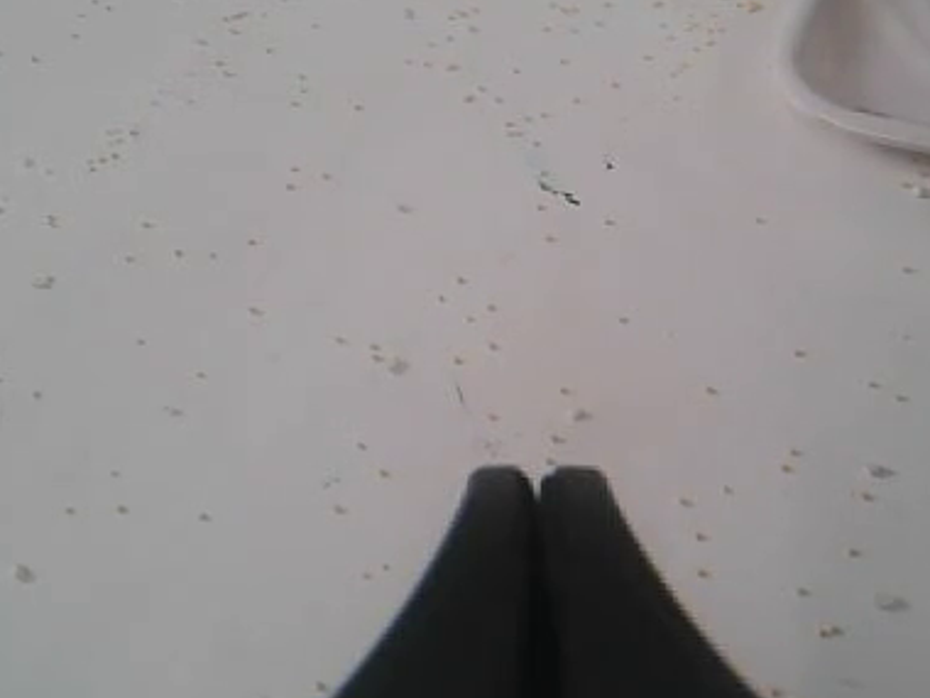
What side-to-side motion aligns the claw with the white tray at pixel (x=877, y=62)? Estimate: 101 mm to the right.
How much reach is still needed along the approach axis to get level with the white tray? 239 mm.
